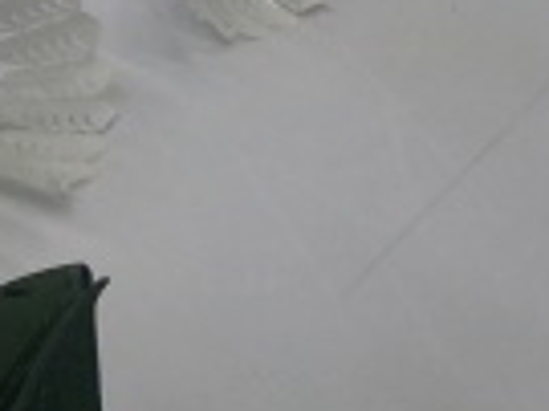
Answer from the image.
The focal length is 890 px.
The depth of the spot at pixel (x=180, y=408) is 0.178 m.
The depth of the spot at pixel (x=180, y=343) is 0.191 m.
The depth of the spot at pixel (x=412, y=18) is 0.289 m.
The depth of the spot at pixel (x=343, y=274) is 0.205 m.
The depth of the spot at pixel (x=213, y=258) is 0.210 m.
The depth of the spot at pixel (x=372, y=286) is 0.202 m.
